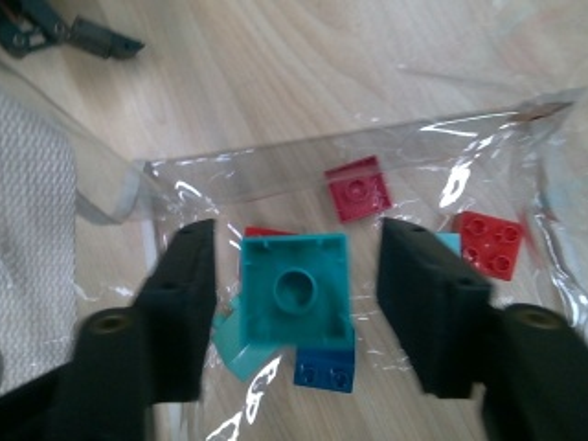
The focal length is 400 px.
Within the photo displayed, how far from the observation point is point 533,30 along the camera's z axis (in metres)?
0.246

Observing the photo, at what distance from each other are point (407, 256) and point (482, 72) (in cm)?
20.2

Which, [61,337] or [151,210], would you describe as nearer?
[61,337]

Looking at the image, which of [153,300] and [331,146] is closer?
[153,300]

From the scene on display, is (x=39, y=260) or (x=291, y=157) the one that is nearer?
(x=39, y=260)

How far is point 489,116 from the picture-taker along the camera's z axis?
0.244 m

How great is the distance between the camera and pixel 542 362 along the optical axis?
0.059 m

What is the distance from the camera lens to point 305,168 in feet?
0.807

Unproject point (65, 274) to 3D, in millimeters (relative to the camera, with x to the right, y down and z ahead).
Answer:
(-78, 18, 129)

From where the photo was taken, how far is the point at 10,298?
0.121 meters

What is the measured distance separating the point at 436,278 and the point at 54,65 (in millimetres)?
283

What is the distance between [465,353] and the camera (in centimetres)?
7.5

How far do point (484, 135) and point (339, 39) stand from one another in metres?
0.104

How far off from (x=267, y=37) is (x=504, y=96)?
147 millimetres

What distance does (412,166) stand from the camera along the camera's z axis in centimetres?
24.4

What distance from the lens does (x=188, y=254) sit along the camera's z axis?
8.7 cm

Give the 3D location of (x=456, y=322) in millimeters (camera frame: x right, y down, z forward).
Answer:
(29, 18, 73)

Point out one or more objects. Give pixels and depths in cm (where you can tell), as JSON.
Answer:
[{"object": "teal brick", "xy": [294, 287]}, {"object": "bag", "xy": [429, 155], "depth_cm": 24.4}]
